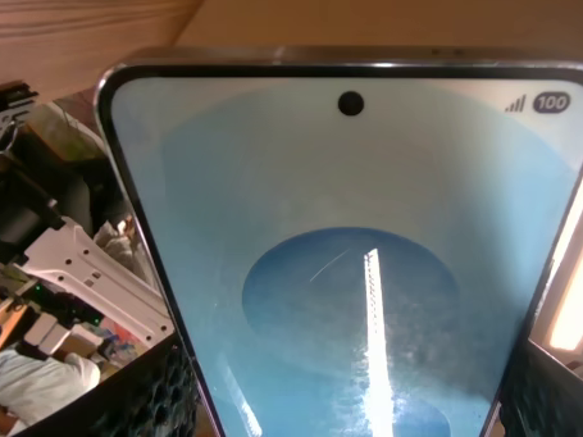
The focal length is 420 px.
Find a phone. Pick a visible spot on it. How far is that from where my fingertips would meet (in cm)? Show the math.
Where the fingertips would meet: pixel (346, 354), depth ≈ 9.5 cm
Phone: pixel (356, 189), depth ≈ 6.4 cm
Forward = object depth - fingertip depth = 6.4 - 9.5 = -3.1 cm
Right of the fingertips ≈ 0.2 cm
Down from the fingertips ≈ -3.7 cm
Distance = √(forward² + right² + down²) = √((-3.1)² + 0.2² + (-3.7)²) = 4.8 cm
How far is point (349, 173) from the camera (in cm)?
6.2
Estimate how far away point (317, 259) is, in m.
0.071
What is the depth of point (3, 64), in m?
0.457
